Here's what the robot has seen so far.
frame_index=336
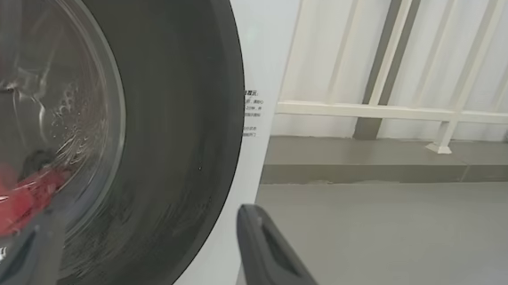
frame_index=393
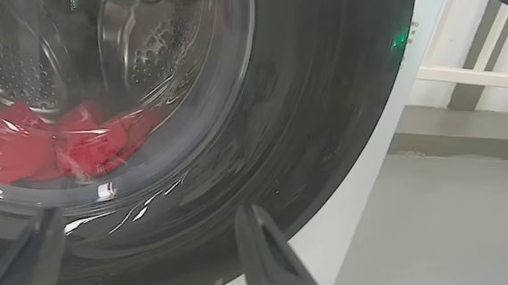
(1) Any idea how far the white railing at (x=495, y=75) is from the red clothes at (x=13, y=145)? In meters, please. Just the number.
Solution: 1.49
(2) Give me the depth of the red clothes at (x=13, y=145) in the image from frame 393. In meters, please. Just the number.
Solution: 0.35
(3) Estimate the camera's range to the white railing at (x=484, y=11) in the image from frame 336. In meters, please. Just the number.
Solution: 1.59
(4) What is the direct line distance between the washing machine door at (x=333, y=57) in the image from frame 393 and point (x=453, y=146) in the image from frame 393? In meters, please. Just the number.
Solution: 1.19
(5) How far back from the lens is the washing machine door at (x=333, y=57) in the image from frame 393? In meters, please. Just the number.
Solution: 0.30
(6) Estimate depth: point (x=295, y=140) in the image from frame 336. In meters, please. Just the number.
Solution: 1.57
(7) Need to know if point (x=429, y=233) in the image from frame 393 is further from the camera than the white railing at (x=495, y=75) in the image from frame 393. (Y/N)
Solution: N.
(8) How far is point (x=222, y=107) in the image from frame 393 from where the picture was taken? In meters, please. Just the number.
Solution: 0.34
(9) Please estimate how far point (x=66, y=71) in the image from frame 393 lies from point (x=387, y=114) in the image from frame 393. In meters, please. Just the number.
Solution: 0.27
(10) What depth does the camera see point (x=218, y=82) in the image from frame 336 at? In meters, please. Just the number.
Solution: 0.34
